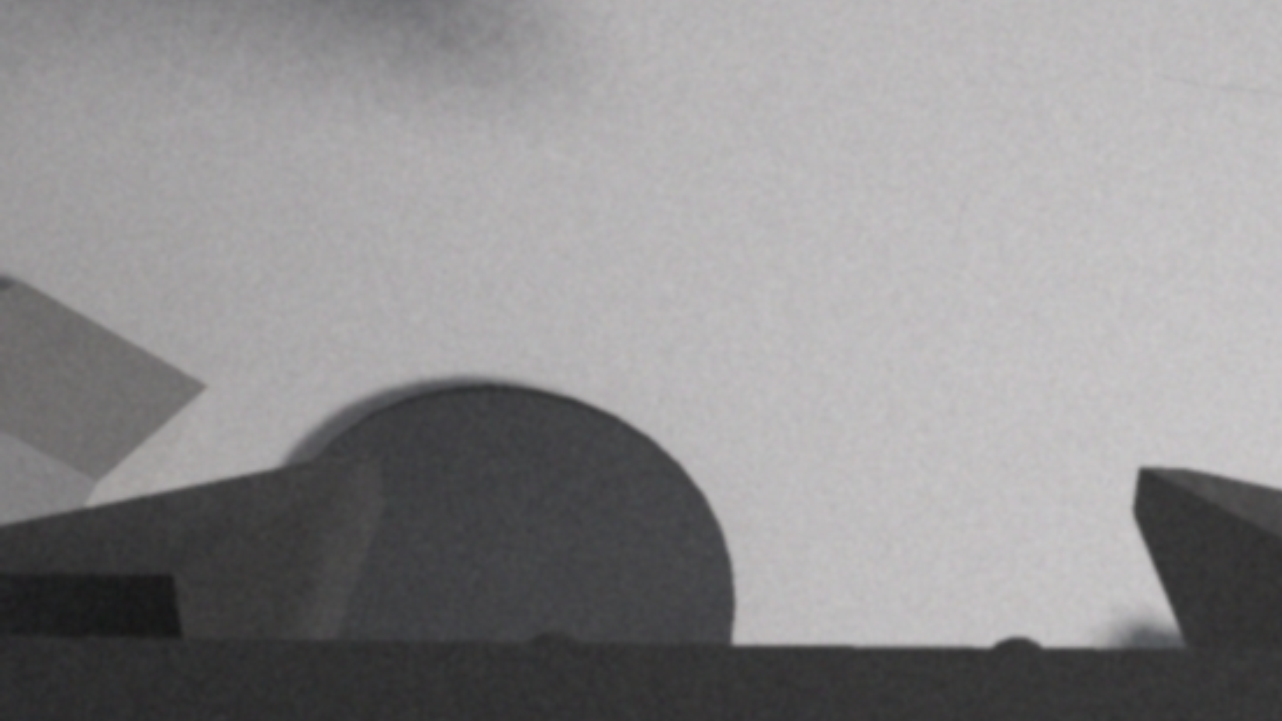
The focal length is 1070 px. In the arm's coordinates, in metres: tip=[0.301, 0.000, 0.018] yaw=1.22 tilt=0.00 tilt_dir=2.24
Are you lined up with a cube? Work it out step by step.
Cube: pixel (80, 410)
Where the gripper would land: (748, 283)
Offset right in the image ≈ -0.117 m
Offset up in the image ≈ -0.017 m
Image right, in the arm's axes = (cos(yaw), sin(yaw)) = (cos(1.22), sin(1.22)) = (0.344, 0.939)
Image up, in the arm's axes = (-sin(yaw), cos(yaw)) = (-0.939, 0.344)
Move = offset right × image right + offset up × image up = -0.117 × (0.344, 0.939) + (-0.017) × (-0.939, 0.344) = (-0.024, -0.116) m
Target = tip + move = (0.301, 0.000) + (-0.024, -0.116) = (0.277, -0.116) m
Distance to move = √((-0.024)² + (-0.116)²) = 0.118 m
Lined up (within 0.02 m)? 0.118 ≥ 0.02, so no
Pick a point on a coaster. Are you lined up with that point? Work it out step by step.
Coaster: pixel (531, 526)
Where the gripper would land: (748, 283)
Offset right in the image ≈ -0.044 m
Offset up in the image ≈ -0.052 m
Image right, in the arm's axes = (cos(yaw), sin(yaw)) = (cos(1.22), sin(1.22)) = (0.344, 0.939)
Image up, in the arm's axes = (-sin(yaw), cos(yaw)) = (-0.939, 0.344)
Move = offset right × image right + offset up × image up = -0.044 × (0.344, 0.939) + (-0.052) × (-0.939, 0.344) = (0.034, -0.059) m
Target = tip + move = (0.301, 0.000) + (0.034, -0.059) = (0.335, -0.059) m
Distance to move = √(0.034² + (-0.059)²) = 0.068 m
Lined up (within 0.02 m)? 0.068 ≥ 0.02, so no
